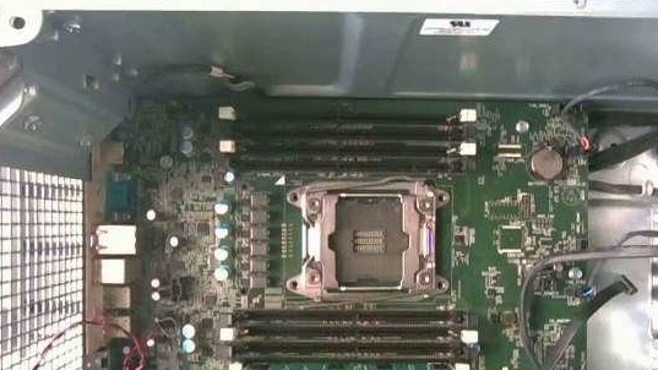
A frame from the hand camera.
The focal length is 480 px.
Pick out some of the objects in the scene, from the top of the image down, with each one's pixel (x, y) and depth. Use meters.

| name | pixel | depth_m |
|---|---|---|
| black ram slot | [297, 126] | 0.311 |
| black ram slot | [291, 148] | 0.311 |
| black ram slot | [302, 163] | 0.312 |
| black ram slot | [417, 316] | 0.312 |
| black ram slot | [272, 330] | 0.313 |
| black ram slot | [347, 339] | 0.313 |
| black ram slot | [409, 355] | 0.313 |

